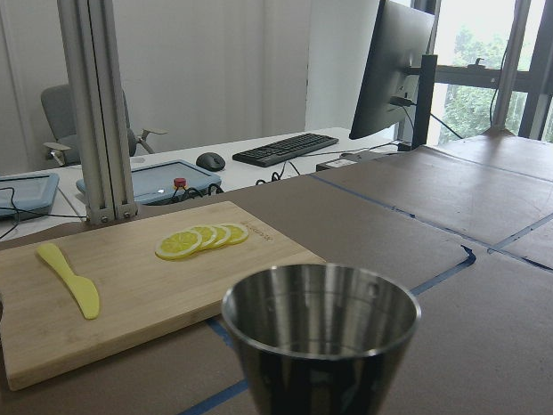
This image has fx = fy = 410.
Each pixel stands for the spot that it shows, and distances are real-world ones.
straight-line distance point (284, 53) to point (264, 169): 146 cm
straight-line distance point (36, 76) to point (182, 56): 85 cm
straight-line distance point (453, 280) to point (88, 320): 40 cm
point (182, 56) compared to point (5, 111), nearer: Point (5, 111)
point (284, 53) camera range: 245 cm
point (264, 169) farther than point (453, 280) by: 74 cm
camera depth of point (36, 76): 214 cm
